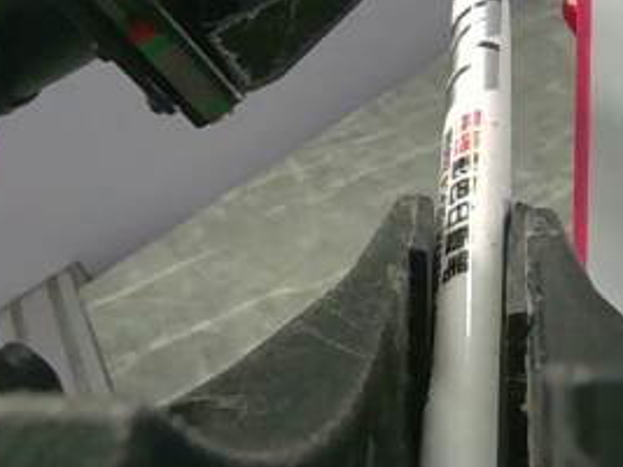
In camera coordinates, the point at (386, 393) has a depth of 91 mm.
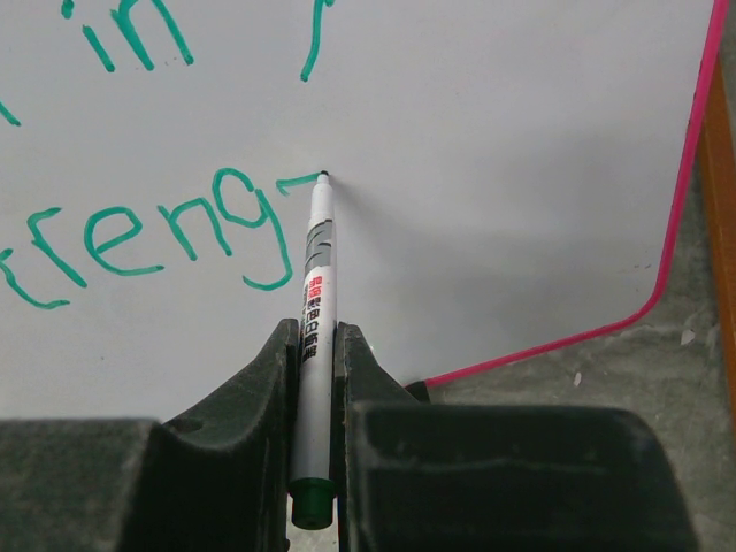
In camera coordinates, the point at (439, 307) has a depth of 252 mm.
